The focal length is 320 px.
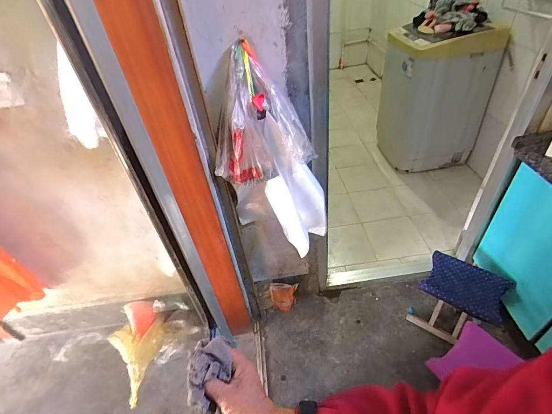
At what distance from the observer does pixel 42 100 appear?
2.679 ft

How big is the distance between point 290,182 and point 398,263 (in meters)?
0.92

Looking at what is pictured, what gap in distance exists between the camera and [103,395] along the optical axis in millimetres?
1279

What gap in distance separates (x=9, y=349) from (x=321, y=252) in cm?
144.6

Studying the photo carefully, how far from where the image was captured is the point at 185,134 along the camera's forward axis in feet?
2.57

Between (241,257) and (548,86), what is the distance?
1.15m

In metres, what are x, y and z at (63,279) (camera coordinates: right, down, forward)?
(-0.829, 0.282, 1.237)

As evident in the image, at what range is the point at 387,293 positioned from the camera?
147.2 centimetres

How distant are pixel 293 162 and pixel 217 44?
35.1 centimetres

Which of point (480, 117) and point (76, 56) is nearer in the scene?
point (76, 56)

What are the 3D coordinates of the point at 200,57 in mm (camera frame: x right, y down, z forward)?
(-189, -375, 796)

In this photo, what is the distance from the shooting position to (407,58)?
1.76 m

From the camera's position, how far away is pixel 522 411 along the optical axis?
23.6cm

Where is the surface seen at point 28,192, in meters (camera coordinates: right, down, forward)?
(-0.776, -0.045, 0.993)

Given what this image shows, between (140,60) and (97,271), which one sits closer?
(140,60)

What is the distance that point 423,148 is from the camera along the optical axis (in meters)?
2.01

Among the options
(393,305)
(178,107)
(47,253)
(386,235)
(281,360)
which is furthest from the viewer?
(386,235)

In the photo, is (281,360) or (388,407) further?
(281,360)

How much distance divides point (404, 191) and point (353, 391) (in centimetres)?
177.2

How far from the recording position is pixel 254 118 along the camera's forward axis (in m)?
0.83

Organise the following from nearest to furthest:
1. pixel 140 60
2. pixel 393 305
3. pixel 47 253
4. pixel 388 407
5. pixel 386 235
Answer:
pixel 388 407 < pixel 140 60 < pixel 47 253 < pixel 393 305 < pixel 386 235

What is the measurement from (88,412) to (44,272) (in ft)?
1.85

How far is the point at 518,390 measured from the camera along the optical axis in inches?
9.80
